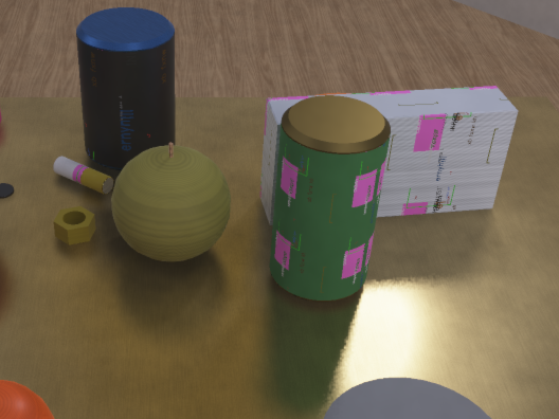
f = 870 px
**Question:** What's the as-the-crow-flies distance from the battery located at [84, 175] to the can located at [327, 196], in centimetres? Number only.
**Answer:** 22.4

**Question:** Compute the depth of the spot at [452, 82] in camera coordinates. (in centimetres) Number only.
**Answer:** 271.1

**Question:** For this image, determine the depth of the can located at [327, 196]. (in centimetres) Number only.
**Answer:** 51.9

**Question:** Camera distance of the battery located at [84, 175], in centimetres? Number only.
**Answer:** 65.4

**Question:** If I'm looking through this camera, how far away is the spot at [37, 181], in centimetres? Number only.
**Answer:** 66.5

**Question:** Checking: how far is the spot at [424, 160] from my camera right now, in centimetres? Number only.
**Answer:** 63.3

